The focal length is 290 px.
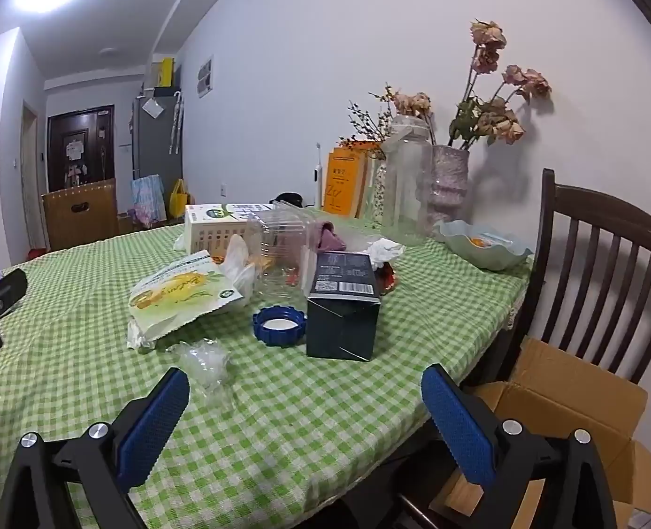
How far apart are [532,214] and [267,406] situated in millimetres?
734

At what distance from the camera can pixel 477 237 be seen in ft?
1.870

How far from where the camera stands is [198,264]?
341 millimetres

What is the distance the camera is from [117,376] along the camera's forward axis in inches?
7.66

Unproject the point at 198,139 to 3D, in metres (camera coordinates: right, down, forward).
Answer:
(-1.107, -1.139, 2.231)

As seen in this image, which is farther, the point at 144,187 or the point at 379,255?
the point at 144,187

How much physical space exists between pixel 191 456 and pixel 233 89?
2037mm

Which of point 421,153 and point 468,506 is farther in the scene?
point 421,153

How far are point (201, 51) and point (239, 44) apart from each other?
886 millimetres

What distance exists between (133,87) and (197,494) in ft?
16.854

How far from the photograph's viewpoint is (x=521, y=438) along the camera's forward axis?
0.181 ft

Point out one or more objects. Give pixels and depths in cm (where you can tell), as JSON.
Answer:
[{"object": "dark carton", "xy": [343, 313], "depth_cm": 23.5}, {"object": "wooden chair", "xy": [615, 211]}]

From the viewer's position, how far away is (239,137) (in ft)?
5.404

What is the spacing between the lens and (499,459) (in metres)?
0.054

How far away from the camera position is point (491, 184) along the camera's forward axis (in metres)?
0.664

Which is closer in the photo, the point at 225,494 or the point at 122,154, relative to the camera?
the point at 225,494

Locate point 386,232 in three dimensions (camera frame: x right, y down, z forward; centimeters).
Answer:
(13.8, -7.3, 64.9)

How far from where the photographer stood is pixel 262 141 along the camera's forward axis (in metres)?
1.456
